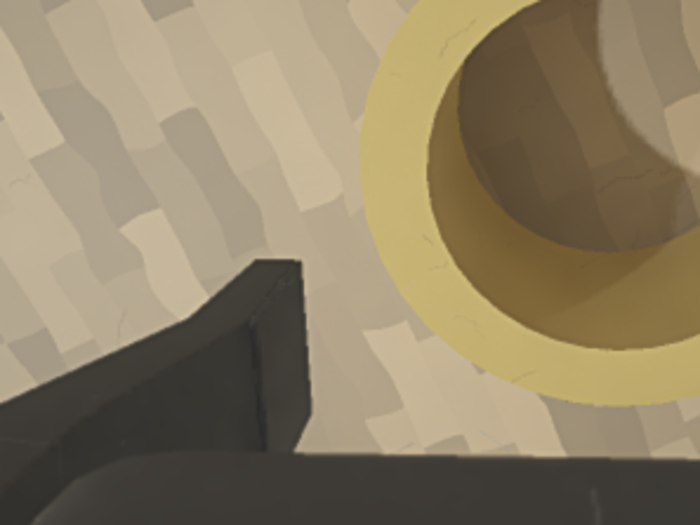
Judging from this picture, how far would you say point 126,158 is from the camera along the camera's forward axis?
0.785ft

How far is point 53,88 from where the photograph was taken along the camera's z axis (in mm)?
235

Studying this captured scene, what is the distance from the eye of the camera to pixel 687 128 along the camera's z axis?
20.0 centimetres

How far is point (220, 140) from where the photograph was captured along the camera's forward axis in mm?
231

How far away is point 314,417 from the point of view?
261 millimetres

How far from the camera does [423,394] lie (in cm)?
25.0
